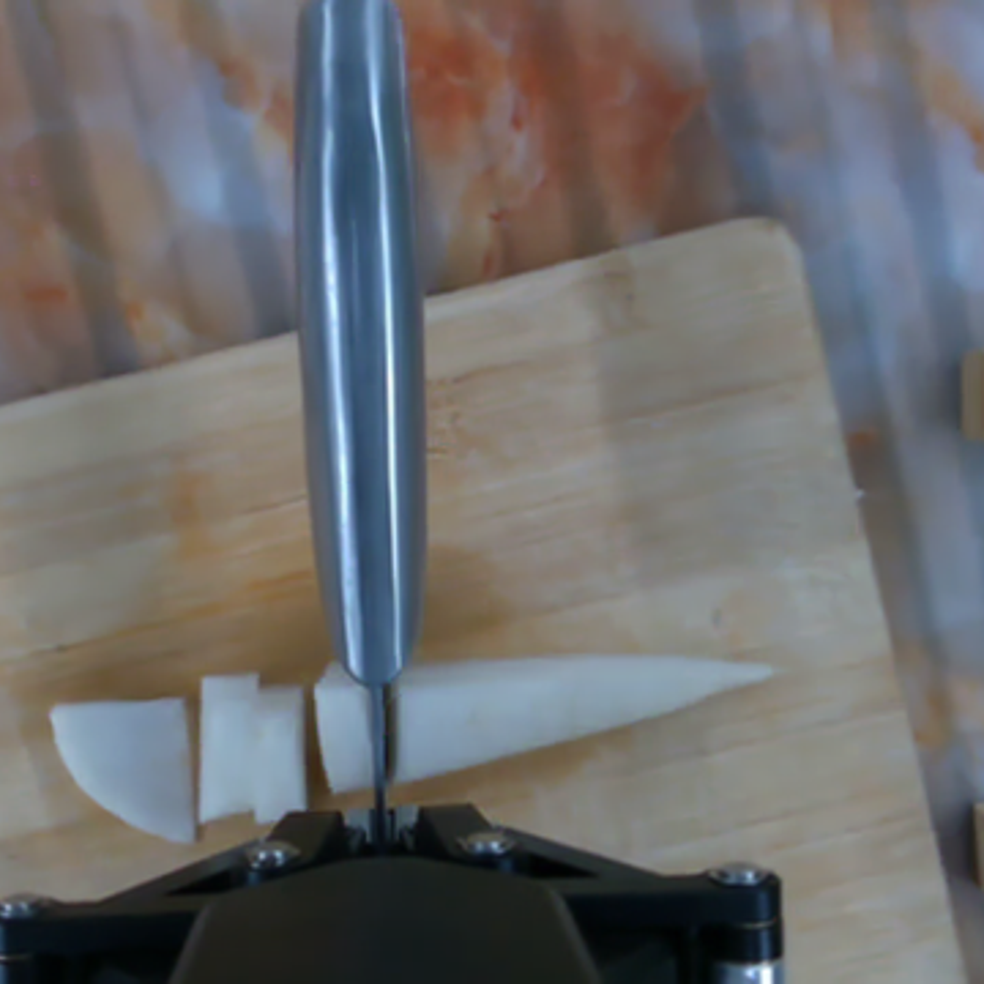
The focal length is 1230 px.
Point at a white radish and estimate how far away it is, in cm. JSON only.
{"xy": [121, 739], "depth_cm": 29.0}
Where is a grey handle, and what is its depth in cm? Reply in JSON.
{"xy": [384, 493], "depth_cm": 17.0}
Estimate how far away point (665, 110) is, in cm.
30.1
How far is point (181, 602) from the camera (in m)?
0.294
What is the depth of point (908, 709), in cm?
31.3
